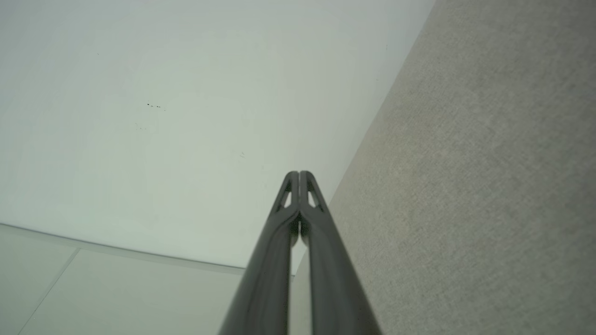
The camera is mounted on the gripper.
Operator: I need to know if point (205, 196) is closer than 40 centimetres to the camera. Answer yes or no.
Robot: No
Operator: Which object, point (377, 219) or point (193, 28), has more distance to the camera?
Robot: Point (193, 28)
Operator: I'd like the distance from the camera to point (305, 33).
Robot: Roughly 49.5 centimetres
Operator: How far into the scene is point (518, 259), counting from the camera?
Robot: Roughly 13.0 centimetres
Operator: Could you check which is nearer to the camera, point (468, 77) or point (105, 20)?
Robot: Point (468, 77)
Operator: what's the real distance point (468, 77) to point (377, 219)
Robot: Roughly 18.1 centimetres
